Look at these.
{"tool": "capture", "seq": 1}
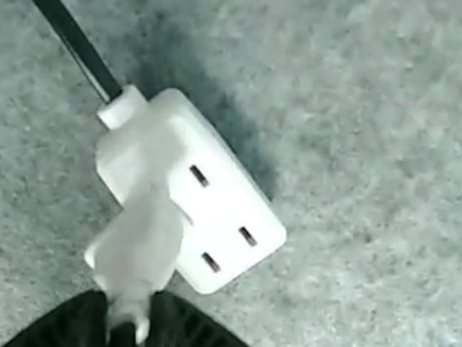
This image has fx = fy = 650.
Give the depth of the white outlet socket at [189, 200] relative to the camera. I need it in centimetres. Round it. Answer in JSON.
{"value_cm": 16}
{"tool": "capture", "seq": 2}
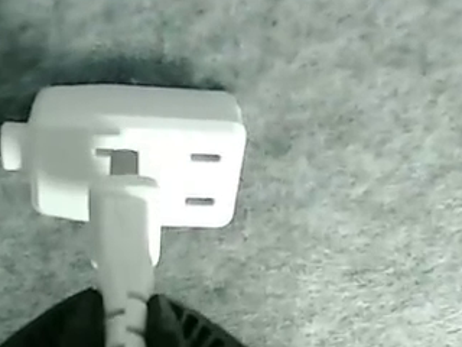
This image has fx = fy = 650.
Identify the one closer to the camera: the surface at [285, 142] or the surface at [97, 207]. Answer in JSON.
{"value": "surface at [97, 207]"}
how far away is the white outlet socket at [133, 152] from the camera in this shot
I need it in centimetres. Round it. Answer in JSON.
{"value_cm": 15}
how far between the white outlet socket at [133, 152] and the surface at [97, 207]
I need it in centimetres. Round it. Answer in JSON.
{"value_cm": 2}
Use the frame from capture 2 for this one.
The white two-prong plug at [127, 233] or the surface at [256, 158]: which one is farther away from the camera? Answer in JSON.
{"value": "surface at [256, 158]"}
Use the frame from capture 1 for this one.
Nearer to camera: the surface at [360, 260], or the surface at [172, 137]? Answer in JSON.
{"value": "surface at [172, 137]"}
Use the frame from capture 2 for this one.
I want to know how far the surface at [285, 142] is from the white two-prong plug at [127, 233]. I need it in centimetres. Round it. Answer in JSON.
{"value_cm": 6}
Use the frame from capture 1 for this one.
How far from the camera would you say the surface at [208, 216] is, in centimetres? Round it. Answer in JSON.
{"value_cm": 16}
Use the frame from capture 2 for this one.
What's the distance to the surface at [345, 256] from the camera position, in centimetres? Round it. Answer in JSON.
{"value_cm": 20}
